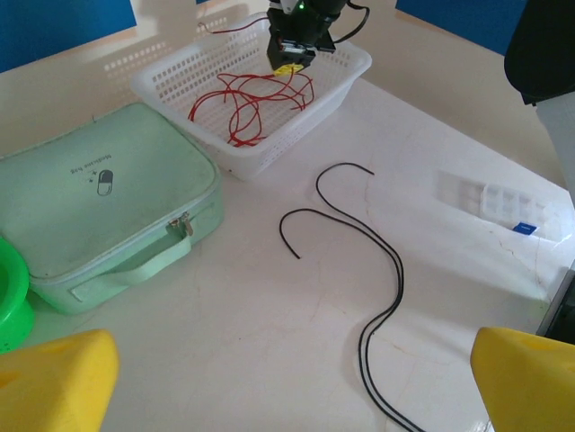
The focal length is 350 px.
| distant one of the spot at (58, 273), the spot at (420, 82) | The spot at (420, 82) |
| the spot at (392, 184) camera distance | 58.4 cm |
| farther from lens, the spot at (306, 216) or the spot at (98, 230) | The spot at (306, 216) |
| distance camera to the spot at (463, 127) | 73.1 cm |
